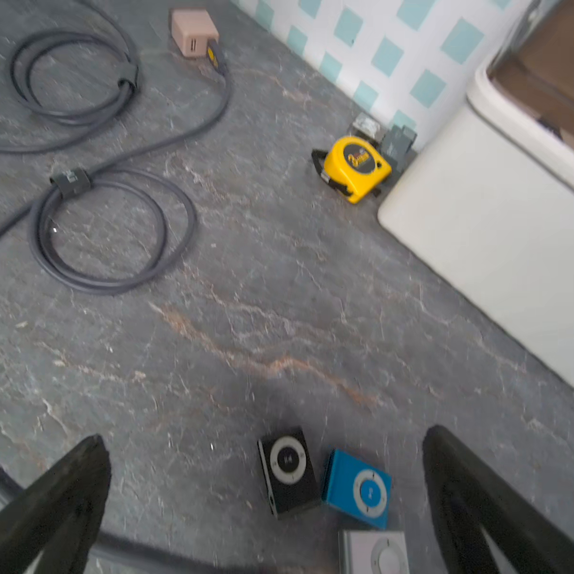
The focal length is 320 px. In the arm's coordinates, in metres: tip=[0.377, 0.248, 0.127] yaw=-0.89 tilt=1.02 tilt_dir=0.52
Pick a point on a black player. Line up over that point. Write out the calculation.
Black player: pixel (287, 469)
Going straight down, the gripper lands at: (211, 472)
Error right in the image ≈ 0.044 m
Error up in the image ≈ 0.002 m
Image right, in the arm's axes = (cos(yaw), sin(yaw)) = (cos(-0.89), sin(-0.89)) = (0.629, -0.777)
Image up, in the arm's axes = (-sin(yaw), cos(yaw)) = (0.777, 0.629)
Move = error right * image right + error up * image up = 0.044 * (0.629, -0.777) + 0.002 * (0.777, 0.629) = (0.029, -0.033) m
Target = tip + move = (0.377, 0.248) + (0.029, -0.033) = (0.406, 0.215) m
Length of the move = sqrt(0.029^2 + (-0.033)^2) = 0.044 m
Already lined up (within 0.02 m)? 0.044 >= 0.02, so no
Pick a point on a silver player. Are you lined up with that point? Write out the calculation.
Silver player: pixel (373, 551)
Going straight down, the gripper lands at: (211, 472)
Error right in the image ≈ 0.096 m
Error up in the image ≈ -0.036 m
Image right, in the arm's axes = (cos(yaw), sin(yaw)) = (cos(-0.89), sin(-0.89)) = (0.629, -0.777)
Image up, in the arm's axes = (-sin(yaw), cos(yaw)) = (0.777, 0.629)
Move = error right * image right + error up * image up = 0.096 * (0.629, -0.777) + (-0.036) * (0.777, 0.629) = (0.032, -0.097) m
Target = tip + move = (0.377, 0.248) + (0.032, -0.097) = (0.409, 0.151) m
Length of the move = sqrt(0.032^2 + (-0.097)^2) = 0.102 m
Lined up (within 0.02 m)? 0.102 >= 0.02, so no
